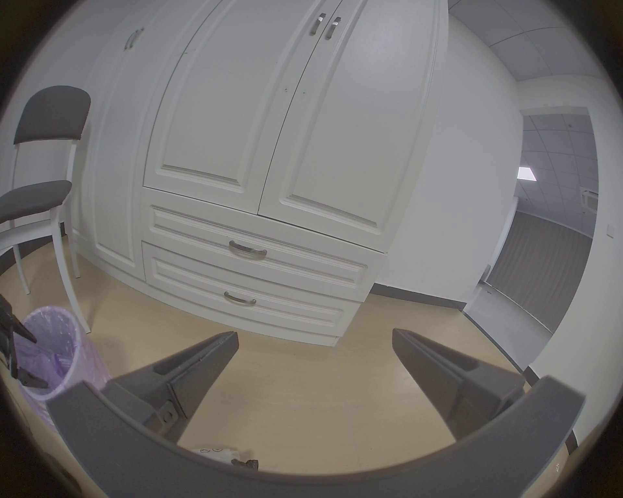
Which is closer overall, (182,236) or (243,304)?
(182,236)

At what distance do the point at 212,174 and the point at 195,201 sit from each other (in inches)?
3.45

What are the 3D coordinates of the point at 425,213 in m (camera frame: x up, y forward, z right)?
(0.255, 1.016, 0.791)

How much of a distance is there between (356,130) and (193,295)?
0.72 metres

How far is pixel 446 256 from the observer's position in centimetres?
116.4

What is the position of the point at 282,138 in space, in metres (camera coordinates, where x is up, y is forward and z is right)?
(0.276, 0.369, -0.071)

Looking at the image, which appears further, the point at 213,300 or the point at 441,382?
the point at 213,300

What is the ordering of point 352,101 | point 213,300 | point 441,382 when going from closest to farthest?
point 441,382 → point 352,101 → point 213,300

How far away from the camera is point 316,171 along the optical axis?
1.321 feet

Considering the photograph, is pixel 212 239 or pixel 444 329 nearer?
pixel 212 239

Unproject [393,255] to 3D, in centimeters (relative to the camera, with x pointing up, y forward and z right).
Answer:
(-3.8, 110.9, 57.5)

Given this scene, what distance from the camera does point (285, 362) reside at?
1.716 feet

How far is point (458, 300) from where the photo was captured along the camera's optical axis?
137.3 cm

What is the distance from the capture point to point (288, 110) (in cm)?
34.1

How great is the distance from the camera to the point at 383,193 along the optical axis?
0.43 meters

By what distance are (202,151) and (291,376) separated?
2.400 feet

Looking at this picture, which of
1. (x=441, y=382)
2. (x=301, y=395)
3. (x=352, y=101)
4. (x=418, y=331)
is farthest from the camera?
(x=418, y=331)

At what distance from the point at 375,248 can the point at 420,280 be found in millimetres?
1050

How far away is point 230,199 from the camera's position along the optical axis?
16.20 inches

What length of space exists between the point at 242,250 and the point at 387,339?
838 mm

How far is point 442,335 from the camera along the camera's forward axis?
0.94 metres

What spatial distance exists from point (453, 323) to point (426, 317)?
13.92 inches

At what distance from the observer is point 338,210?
444 millimetres
